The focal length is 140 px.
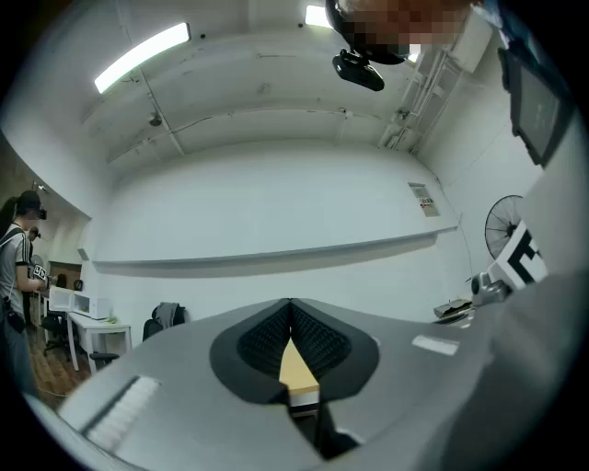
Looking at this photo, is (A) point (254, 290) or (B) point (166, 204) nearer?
(A) point (254, 290)

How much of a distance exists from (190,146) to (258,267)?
2.088 meters

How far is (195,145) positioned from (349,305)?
2851 mm

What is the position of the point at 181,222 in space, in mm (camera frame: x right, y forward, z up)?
(-1157, 1205, 130)

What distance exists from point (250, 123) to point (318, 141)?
3.380 feet

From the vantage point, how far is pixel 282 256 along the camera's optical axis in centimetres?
129.9

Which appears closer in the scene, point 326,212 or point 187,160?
point 326,212

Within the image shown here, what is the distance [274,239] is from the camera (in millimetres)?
1179

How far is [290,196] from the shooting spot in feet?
4.544

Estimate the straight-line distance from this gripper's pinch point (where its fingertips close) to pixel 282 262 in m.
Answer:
1.185

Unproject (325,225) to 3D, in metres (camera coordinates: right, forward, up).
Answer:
(0.293, 1.263, 0.083)

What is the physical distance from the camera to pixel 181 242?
111.8 cm

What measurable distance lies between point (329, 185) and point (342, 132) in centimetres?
104.9

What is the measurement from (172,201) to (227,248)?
102.9 cm

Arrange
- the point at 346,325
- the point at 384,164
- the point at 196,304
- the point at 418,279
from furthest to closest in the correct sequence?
the point at 384,164 → the point at 418,279 → the point at 196,304 → the point at 346,325

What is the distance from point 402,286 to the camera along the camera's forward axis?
1.209m

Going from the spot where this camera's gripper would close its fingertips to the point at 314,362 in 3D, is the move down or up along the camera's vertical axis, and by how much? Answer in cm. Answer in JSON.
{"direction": "down", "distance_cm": 2.5}

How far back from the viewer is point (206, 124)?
1390mm

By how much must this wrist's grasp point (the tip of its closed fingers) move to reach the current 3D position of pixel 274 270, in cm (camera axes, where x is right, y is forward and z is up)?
(-18.1, 112.6, -27.8)

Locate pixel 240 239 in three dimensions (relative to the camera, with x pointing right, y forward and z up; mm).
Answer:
(-462, 1163, -43)

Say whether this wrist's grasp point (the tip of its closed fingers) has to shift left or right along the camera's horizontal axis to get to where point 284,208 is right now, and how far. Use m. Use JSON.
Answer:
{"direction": "left", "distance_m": 0.093}

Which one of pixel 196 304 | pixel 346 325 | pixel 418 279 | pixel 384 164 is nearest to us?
pixel 346 325

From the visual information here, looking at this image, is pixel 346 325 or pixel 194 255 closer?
pixel 346 325

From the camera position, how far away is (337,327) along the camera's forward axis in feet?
0.192

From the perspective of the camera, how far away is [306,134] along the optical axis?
5.979 feet

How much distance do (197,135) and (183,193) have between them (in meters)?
0.940

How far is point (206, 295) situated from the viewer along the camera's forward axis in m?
1.097
